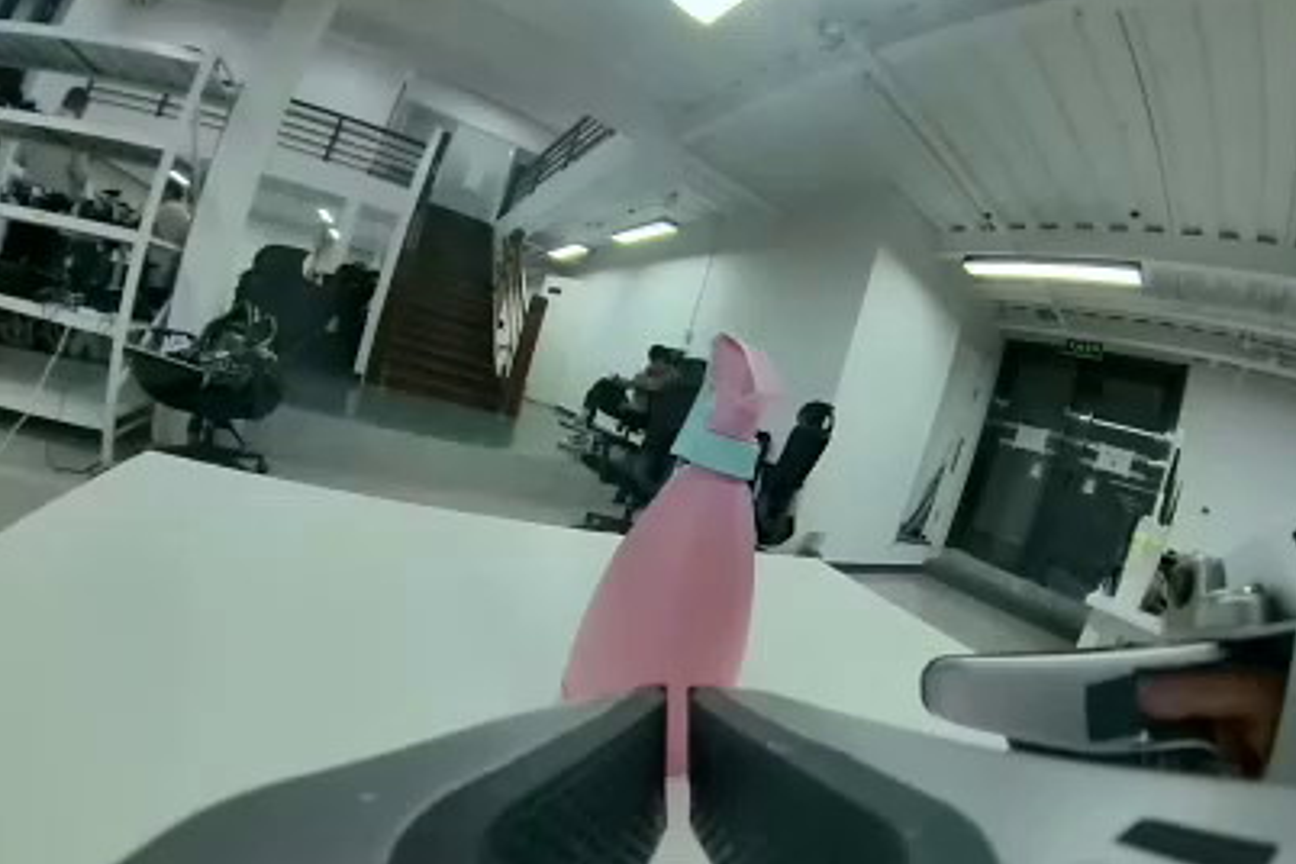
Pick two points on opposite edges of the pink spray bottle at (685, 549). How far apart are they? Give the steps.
Physical size ≈ 5.5 cm
Opposite edges: (635, 525), (754, 583)
Size in the image = √((754 - 635)² + (583 - 525)²) = 132 px
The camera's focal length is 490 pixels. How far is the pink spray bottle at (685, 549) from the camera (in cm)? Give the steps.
Distance from the camera = focal length · physical size / size in the image = 490 · 5.5 / 132 = 20.4 cm
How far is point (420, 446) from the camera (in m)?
2.664
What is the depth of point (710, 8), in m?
1.478
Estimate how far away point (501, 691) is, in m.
0.247
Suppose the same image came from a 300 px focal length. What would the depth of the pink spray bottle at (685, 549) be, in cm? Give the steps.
Distance from the camera = focal length · physical size / size in the image = 300 · 5.5 / 132 = 12.5 cm
